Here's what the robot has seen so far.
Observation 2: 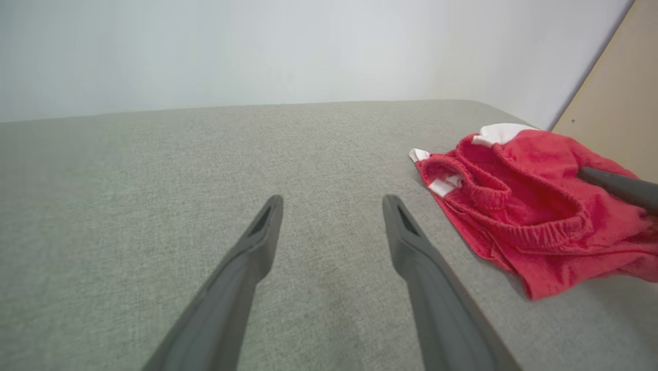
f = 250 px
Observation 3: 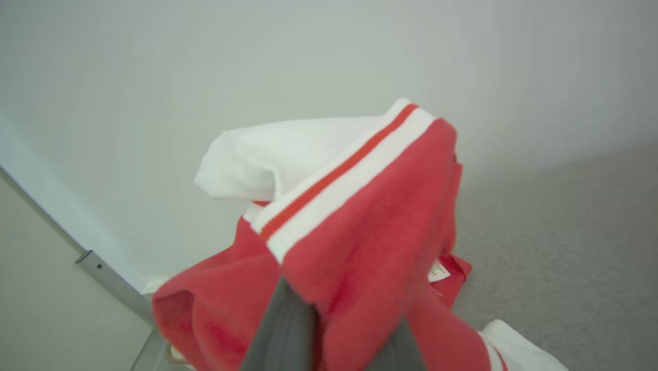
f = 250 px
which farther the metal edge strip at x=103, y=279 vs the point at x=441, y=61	The metal edge strip at x=103, y=279
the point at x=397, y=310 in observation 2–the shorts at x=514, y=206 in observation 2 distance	5.7 inches
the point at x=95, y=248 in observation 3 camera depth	21.4 inches
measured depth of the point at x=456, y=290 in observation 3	8.5 inches
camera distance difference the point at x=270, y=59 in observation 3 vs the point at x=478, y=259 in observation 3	5.7 inches
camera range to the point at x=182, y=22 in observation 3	13.7 inches
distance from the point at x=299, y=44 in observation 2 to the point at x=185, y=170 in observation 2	14.7 inches
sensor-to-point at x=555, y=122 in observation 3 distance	15.6 inches
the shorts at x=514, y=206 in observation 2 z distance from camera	8.1 inches
